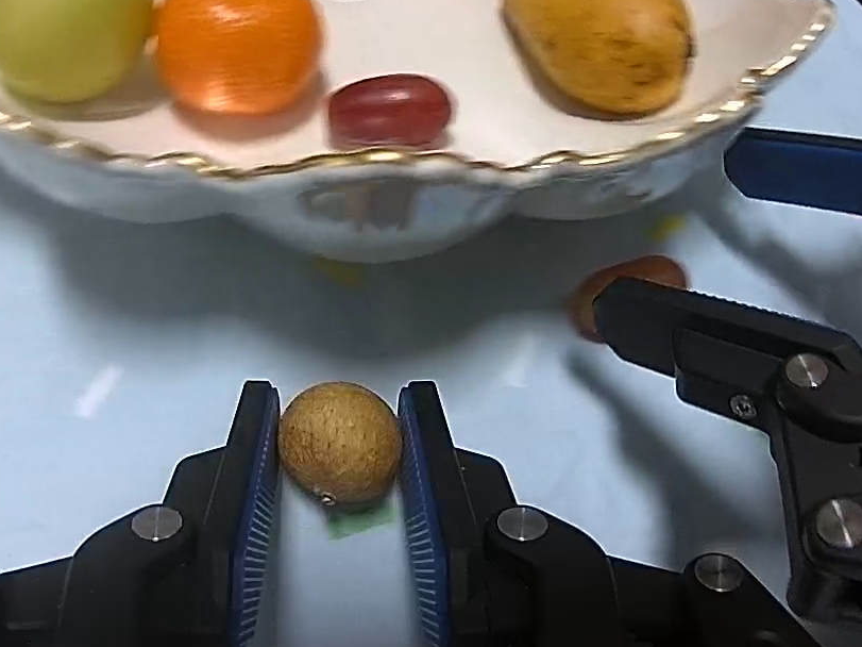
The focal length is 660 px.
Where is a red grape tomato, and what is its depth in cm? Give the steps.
Pixel: (385, 109)
Endpoints: (326, 111), (452, 111)
Apparent size = 452 - 326 = 126 px
True size: about 3.2 cm
Depth = focal length * true size / apparent size = 660 * 3.2 / 126 = 16.8 cm
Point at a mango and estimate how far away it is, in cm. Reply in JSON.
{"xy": [601, 20], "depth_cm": 15.7}
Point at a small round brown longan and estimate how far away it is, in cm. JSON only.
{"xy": [339, 446], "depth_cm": 10.5}
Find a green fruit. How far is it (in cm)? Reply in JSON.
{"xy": [66, 11], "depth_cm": 14.1}
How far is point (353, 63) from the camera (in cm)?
19.3
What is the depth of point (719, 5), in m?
0.170
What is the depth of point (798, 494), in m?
0.066
